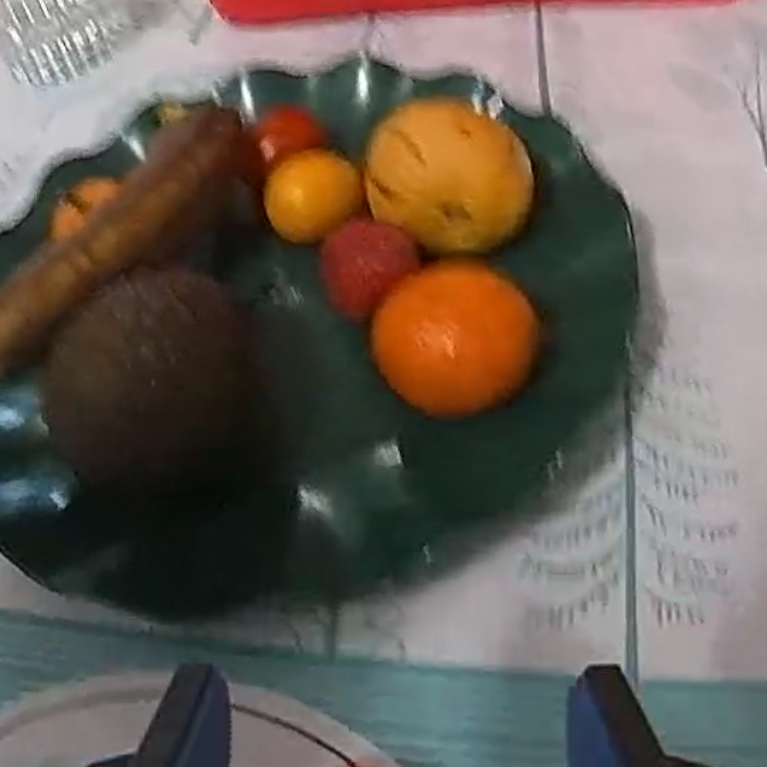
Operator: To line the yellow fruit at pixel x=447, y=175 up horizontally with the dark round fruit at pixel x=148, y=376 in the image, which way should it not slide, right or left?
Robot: right
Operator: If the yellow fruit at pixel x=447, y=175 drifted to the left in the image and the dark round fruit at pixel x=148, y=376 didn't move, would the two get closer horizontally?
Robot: yes
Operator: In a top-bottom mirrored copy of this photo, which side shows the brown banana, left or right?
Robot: left
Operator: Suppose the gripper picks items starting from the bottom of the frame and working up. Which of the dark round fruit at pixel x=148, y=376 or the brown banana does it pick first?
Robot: the dark round fruit
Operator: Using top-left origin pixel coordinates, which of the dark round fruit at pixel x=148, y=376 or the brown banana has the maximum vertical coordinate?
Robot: the dark round fruit
